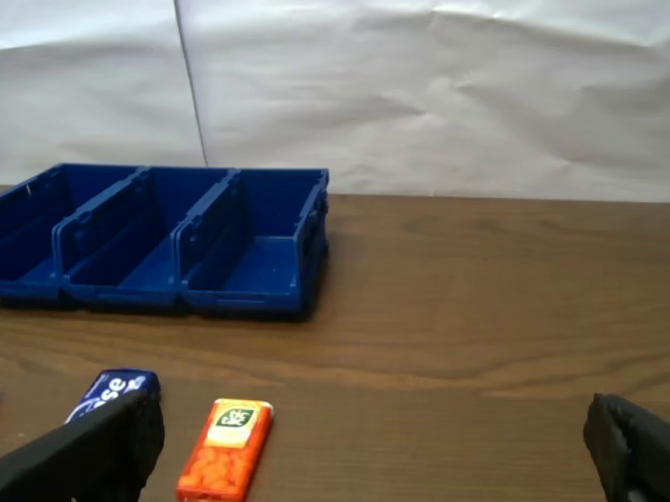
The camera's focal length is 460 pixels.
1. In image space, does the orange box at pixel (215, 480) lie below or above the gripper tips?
below
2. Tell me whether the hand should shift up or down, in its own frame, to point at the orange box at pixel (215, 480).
down
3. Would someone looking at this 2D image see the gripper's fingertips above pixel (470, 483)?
yes
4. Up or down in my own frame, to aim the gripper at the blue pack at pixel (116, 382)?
down
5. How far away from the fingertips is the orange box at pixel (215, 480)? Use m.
0.193
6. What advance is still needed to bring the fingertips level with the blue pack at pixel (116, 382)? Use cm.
14.6
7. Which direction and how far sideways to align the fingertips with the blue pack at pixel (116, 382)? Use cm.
17.5 to the left
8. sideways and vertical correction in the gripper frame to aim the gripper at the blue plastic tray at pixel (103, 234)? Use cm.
24.9 to the left and 10.1 down
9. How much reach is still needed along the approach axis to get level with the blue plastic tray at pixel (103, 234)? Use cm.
28.5
